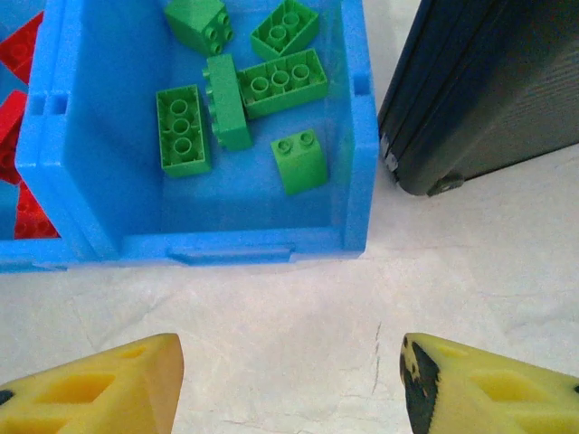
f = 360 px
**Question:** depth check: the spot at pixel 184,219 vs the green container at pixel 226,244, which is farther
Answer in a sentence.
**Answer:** Depth comparison of the spot at pixel 184,219 and the green container at pixel 226,244: the farther is the spot at pixel 184,219.

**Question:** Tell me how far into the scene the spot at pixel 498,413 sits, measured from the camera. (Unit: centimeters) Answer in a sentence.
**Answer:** The z-distance from the camera to the spot at pixel 498,413 is 5.6 cm.

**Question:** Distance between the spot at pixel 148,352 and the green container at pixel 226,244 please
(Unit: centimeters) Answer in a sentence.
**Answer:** The segment joining the spot at pixel 148,352 and the green container at pixel 226,244 has a length of 13.2 cm.

